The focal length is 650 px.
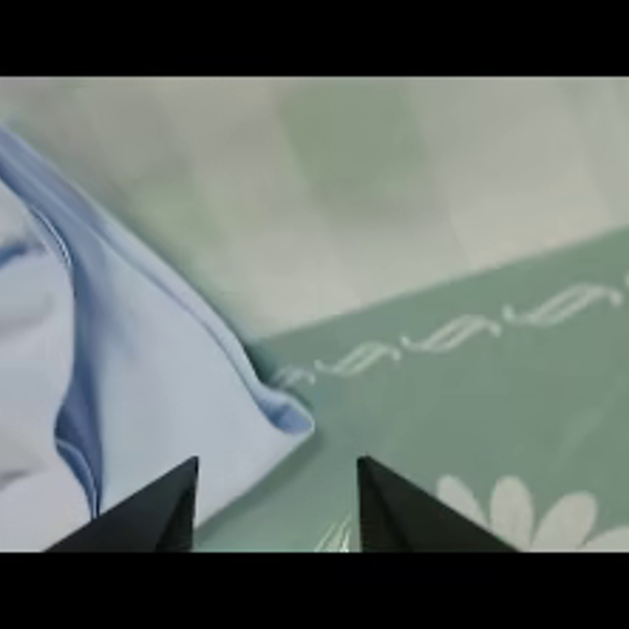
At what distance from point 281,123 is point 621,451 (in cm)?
15.9

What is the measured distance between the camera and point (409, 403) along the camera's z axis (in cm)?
24.5

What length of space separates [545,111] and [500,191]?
25mm

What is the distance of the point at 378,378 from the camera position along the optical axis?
9.71 inches

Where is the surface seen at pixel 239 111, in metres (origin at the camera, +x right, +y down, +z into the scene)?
(-0.027, -0.072, 0.233)

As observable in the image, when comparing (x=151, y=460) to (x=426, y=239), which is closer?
(x=426, y=239)

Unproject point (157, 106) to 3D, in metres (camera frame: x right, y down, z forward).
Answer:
(-0.059, -0.078, 0.244)

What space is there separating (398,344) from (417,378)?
0.015m

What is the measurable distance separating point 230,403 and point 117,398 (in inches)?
2.57

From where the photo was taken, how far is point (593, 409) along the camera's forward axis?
0.219m

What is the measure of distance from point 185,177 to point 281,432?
0.111 m

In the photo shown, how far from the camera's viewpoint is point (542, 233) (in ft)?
0.675

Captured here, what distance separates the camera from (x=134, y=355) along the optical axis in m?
0.292

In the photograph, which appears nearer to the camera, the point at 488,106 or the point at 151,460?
the point at 488,106

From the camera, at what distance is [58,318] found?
0.304 m

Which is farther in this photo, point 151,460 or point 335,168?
point 151,460

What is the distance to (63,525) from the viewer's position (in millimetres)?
360

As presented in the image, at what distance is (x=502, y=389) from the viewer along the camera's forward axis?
0.750ft

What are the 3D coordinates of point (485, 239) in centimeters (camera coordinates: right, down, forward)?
(5.5, -2.4, 21.3)

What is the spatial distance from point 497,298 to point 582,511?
8.3 cm

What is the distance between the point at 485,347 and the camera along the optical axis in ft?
0.740
